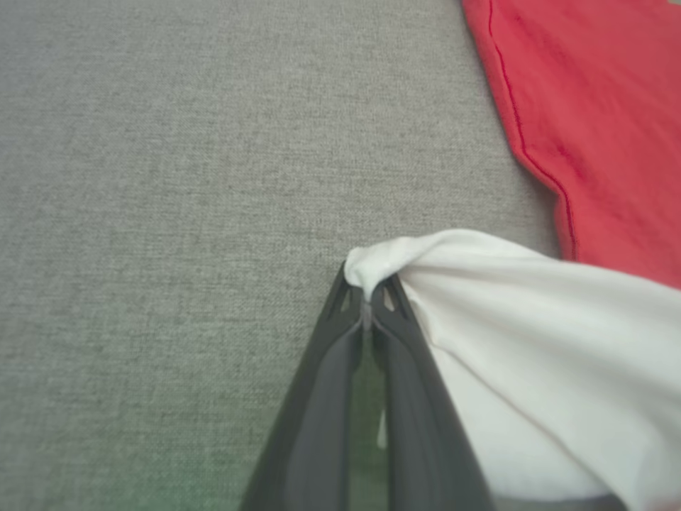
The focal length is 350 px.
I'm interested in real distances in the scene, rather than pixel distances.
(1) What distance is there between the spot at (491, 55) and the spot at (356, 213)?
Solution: 4.6 in.
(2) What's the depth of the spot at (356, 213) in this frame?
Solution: 4.7 in.
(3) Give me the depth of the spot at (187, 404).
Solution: 3.7 in.
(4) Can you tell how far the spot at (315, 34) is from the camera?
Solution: 6.6 in.
